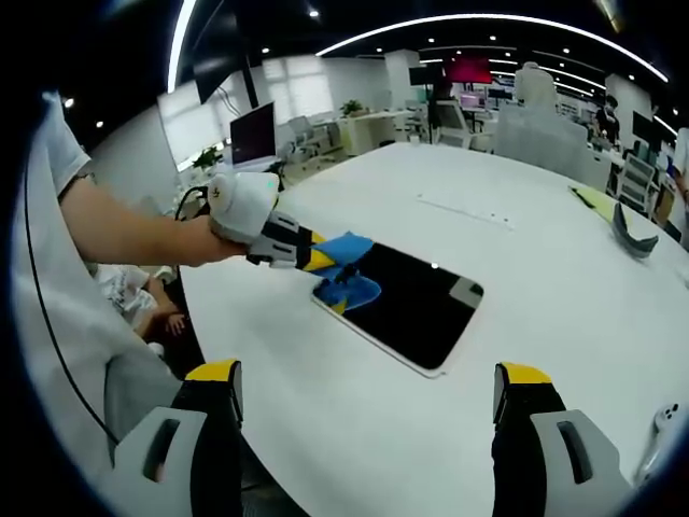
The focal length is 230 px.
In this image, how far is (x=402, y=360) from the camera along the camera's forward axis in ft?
0.804

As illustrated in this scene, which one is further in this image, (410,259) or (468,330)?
(410,259)

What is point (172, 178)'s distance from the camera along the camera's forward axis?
2.865 metres

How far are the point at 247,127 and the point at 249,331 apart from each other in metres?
0.885

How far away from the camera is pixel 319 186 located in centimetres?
74.5

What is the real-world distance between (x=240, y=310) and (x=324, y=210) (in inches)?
13.53

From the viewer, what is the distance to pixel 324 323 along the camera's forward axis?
0.310 meters

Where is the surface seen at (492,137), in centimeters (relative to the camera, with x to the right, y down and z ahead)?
(136.1, -127.2, 173.7)

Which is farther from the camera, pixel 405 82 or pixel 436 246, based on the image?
pixel 405 82

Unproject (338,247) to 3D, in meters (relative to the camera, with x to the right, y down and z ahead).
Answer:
(-0.027, -0.023, 0.324)

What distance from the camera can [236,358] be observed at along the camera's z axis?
278mm

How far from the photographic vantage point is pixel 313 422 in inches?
7.94

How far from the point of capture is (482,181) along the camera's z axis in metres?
0.597

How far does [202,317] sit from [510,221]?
67.4 centimetres

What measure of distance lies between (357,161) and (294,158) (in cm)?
385.3

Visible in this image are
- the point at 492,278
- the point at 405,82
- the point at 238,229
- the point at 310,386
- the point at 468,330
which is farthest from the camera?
the point at 405,82

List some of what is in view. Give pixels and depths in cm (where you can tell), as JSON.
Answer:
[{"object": "blue cloth", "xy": [350, 259], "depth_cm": 32.9}, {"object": "mirror", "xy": [415, 302]}]

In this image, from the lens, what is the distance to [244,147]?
820 mm
